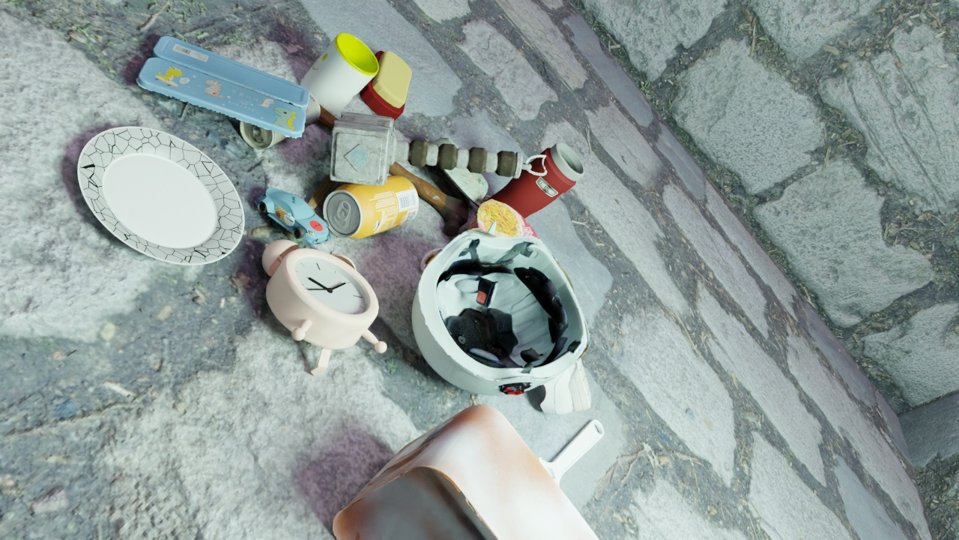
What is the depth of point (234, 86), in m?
0.907
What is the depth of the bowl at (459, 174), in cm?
124.7
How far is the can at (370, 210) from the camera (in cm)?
101.2
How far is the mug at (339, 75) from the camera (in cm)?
110.9
